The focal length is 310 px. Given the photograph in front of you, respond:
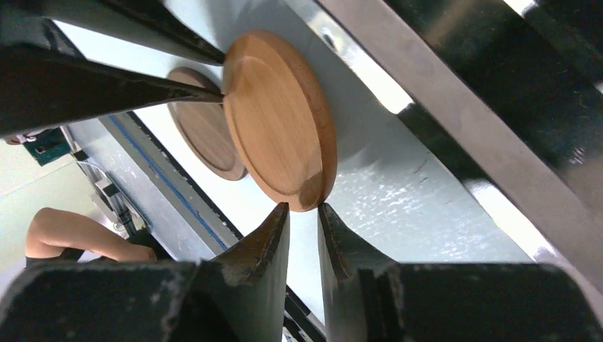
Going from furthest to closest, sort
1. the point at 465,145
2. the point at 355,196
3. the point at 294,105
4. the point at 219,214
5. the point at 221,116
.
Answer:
the point at 219,214, the point at 221,116, the point at 355,196, the point at 294,105, the point at 465,145

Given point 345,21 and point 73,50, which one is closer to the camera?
point 345,21

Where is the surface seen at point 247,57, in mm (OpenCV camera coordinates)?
(-26, -53, 141)

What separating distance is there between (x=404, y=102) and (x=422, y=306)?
0.080 metres

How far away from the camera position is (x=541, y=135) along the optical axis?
8.8 centimetres

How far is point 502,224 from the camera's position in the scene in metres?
0.100

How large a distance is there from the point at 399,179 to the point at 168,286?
0.383 ft

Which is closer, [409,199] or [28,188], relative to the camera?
[409,199]

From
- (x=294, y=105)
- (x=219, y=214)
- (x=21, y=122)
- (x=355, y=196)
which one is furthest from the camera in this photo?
(x=219, y=214)

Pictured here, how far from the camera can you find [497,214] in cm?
9.9

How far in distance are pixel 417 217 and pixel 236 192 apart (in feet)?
0.546

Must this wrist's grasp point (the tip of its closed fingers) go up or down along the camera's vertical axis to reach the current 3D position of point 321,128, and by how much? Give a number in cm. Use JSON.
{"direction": "up", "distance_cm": 3.5}

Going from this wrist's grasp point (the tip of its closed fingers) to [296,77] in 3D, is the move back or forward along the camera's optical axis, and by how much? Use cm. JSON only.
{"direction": "back", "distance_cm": 2.5}

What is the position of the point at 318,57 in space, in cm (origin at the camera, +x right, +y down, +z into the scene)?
(0.6, -4.8, 12.7)

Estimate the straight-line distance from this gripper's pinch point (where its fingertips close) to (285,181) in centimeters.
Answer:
2.0

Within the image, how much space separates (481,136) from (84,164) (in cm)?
95.2

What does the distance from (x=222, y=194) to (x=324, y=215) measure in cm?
19.2

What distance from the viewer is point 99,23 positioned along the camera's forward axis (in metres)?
0.123

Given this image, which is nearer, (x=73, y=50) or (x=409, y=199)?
(x=409, y=199)

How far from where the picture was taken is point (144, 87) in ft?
0.376

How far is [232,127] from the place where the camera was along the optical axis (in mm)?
178

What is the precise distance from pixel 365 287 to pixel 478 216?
0.095 m

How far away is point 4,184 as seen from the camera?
1.192m

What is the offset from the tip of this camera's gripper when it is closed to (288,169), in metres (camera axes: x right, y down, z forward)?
(-0.007, -0.018, 0.007)

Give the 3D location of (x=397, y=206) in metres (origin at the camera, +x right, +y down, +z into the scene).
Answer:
(0.044, 0.016, 0.145)

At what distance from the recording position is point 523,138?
0.091m

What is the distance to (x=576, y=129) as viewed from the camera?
82 millimetres
